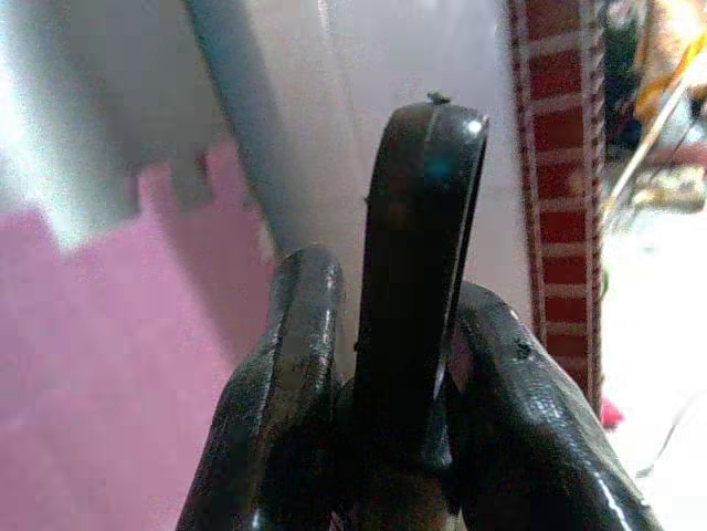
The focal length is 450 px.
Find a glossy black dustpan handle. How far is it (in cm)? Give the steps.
Position in the image: (431, 154)
Opposite edges: (363, 270), (458, 287)
Size in the image = √((458 - 363)² + (287 - 270)²) = 97 px
Physical size ≈ 1.3 cm
Depth = focal length · physical size / size in the image = 450 · 1.3 / 97 = 6.0 cm
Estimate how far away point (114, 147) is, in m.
0.368
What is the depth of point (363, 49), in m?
0.478
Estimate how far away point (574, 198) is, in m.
0.451
